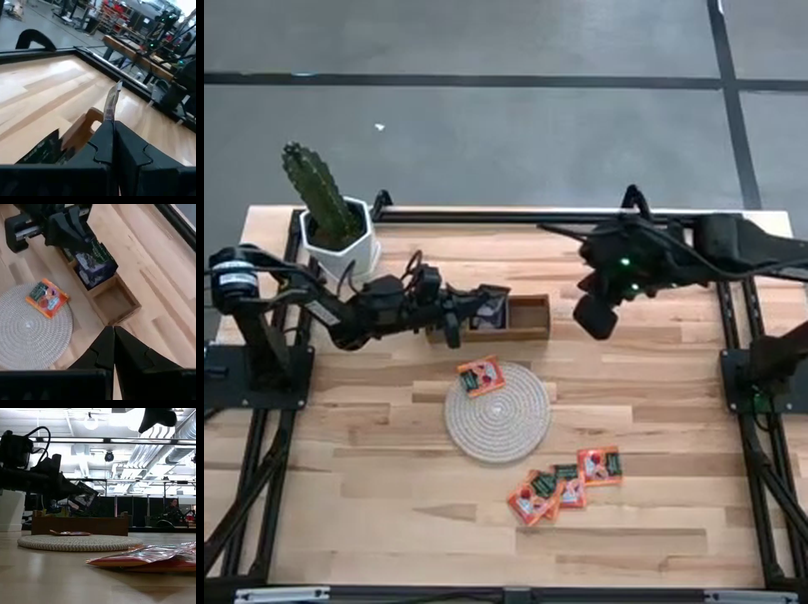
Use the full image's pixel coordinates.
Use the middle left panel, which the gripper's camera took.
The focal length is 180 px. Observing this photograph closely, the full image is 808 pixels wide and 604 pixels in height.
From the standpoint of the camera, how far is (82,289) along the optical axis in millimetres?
402

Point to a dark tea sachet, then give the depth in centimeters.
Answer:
[95, 263], 33.8 centimeters

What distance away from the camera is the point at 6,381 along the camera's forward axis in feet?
0.113

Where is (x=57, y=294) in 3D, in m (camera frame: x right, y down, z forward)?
(-0.090, -0.017, 0.396)

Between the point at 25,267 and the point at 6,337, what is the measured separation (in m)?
0.171

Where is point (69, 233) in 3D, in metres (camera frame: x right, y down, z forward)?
(-0.046, -0.110, 0.283)

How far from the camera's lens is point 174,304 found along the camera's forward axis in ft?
1.265

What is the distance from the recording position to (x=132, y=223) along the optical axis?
449 millimetres

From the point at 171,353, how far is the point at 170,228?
30.1 centimetres

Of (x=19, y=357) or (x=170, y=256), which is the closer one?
(x=19, y=357)

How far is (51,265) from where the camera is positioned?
0.430 meters

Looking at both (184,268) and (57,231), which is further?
(184,268)

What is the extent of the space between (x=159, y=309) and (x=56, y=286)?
23.9 cm

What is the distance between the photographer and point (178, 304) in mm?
385

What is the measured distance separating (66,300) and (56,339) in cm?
8.8

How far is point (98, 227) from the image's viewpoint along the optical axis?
1.484 feet

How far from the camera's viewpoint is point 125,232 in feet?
1.455

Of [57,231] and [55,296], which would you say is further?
[55,296]
